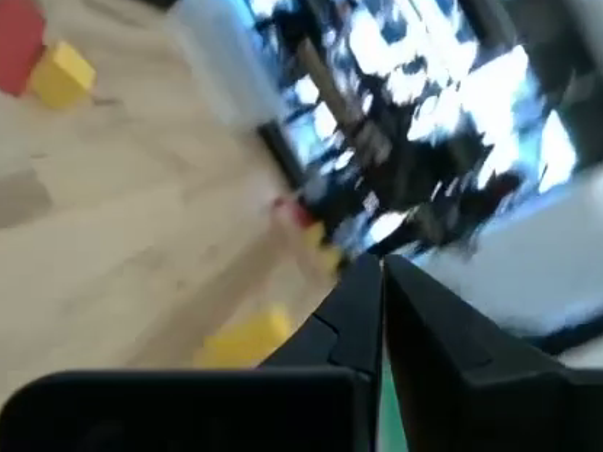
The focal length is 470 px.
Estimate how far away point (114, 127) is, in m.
0.381
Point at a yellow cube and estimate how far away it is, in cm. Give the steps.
Location: (63, 76)
Endpoints: (40, 98), (82, 56)
Span in the image = √((82 − 40)² + (98 − 56)²) = 59 px
Physical span ≈ 4.0 cm
Depth = focal length × physical span ÷ span in the image = 470 × 4.0 ÷ 59 = 31.9 cm
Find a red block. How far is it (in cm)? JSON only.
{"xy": [10, 22], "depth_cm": 29.8}
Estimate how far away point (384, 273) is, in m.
0.095
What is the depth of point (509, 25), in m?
3.575
